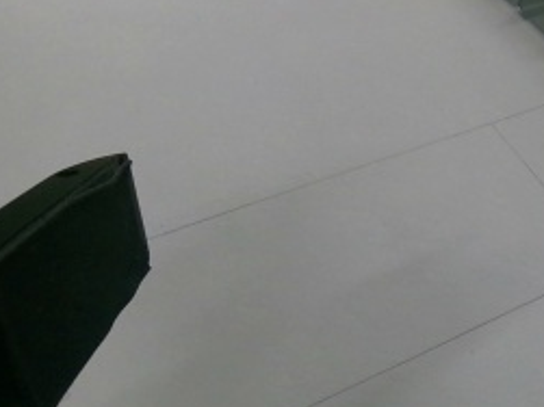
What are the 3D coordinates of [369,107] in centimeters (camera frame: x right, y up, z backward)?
(5.3, 5.2, -25.0)

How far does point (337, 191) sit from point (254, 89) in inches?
3.24

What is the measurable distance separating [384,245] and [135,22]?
0.21m

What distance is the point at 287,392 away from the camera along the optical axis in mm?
171

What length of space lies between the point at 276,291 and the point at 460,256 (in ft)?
0.26

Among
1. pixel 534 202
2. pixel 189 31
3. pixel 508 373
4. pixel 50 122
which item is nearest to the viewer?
pixel 508 373

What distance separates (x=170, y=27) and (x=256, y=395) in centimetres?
22.8

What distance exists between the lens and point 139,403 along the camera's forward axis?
175mm

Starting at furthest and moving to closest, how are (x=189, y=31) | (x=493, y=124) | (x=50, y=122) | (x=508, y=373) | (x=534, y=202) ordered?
(x=189, y=31), (x=50, y=122), (x=493, y=124), (x=534, y=202), (x=508, y=373)

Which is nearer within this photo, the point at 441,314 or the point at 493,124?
the point at 441,314

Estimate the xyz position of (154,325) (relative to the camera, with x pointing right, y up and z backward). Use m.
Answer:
(-0.045, -0.048, -0.192)

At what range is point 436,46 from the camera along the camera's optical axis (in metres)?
0.28

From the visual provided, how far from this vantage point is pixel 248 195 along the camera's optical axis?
224 millimetres

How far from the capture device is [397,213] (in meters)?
0.21

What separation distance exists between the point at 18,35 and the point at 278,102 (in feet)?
0.55

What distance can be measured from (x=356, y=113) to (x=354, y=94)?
0.048ft

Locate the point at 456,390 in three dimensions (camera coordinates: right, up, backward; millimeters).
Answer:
(68, -69, -164)

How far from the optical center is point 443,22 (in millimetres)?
288

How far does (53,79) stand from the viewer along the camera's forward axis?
28.1 cm

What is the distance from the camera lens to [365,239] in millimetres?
204

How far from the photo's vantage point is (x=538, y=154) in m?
0.22

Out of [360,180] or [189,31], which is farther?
[189,31]

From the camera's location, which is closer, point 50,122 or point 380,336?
point 380,336
